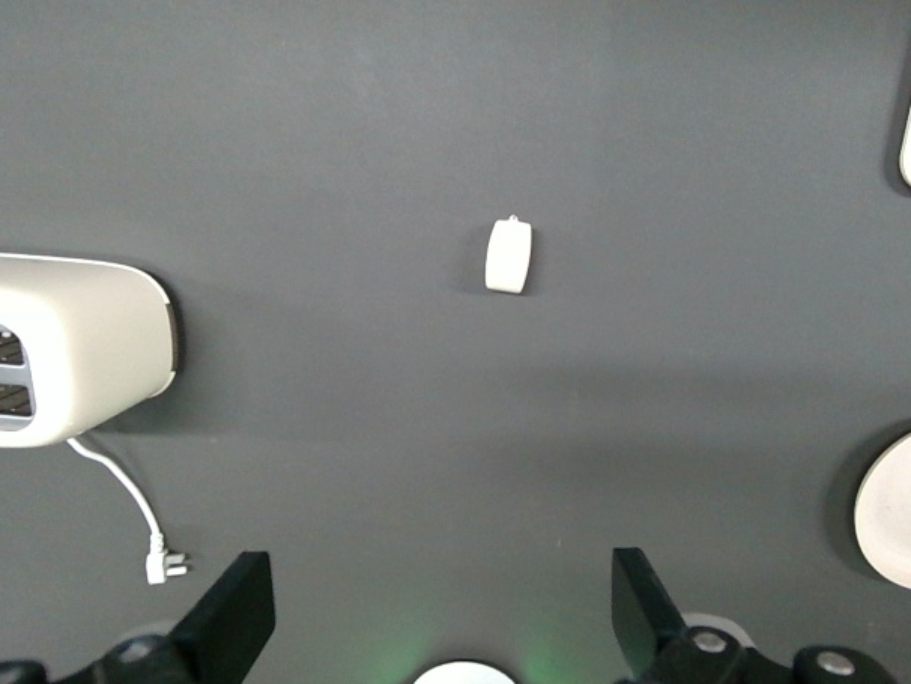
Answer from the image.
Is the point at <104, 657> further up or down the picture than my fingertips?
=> Down.
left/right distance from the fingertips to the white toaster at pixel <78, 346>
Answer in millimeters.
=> Left 301 mm.
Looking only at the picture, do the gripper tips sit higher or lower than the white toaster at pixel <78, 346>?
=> Lower.
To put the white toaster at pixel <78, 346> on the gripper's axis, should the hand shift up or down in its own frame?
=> Up.
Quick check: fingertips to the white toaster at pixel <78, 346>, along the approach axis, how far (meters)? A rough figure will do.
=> Roughly 0.29 m.
